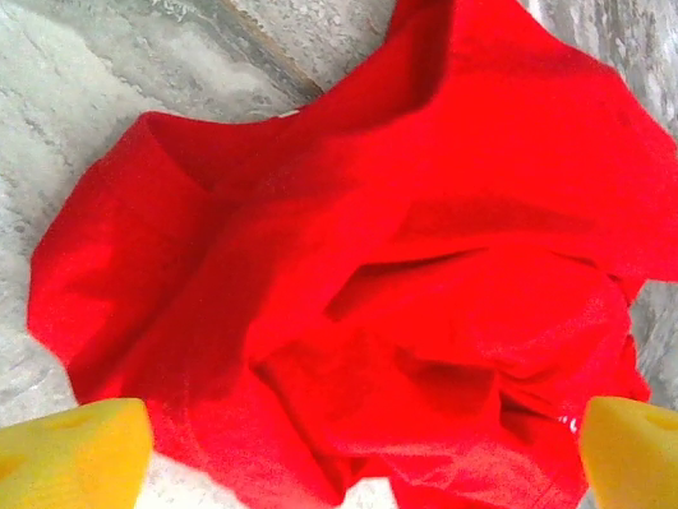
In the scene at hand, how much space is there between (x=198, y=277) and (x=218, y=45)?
0.284ft

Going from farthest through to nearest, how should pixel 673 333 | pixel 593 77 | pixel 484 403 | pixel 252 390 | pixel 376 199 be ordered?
pixel 673 333, pixel 593 77, pixel 484 403, pixel 376 199, pixel 252 390

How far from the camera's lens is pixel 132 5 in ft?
0.54

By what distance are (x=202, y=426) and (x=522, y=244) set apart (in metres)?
0.15

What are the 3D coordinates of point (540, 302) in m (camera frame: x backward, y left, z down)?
(-0.231, -0.094, 0.023)

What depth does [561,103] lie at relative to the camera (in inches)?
9.56

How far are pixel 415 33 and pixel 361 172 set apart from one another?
0.252 feet

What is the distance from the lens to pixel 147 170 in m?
0.16

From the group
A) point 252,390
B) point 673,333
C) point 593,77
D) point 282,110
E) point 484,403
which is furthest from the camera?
point 673,333

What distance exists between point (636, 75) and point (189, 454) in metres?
0.38

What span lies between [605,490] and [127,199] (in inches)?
5.71

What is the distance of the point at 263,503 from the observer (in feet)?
0.58

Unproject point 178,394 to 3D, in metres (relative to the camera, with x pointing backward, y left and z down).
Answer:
(-0.147, 0.046, 0.040)

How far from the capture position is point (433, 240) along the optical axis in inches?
7.99

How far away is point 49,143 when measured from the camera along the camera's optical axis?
15.8 centimetres

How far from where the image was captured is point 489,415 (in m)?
0.23

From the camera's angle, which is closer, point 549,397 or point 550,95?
point 550,95

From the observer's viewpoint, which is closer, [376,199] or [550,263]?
[376,199]

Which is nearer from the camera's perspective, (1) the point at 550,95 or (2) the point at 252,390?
(2) the point at 252,390

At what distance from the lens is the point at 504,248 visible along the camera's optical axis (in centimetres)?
21.9

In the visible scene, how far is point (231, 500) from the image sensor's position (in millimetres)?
218

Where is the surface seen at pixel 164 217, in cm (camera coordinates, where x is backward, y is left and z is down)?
(-16.3, 5.6, -1.2)

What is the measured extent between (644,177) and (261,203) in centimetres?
22.9
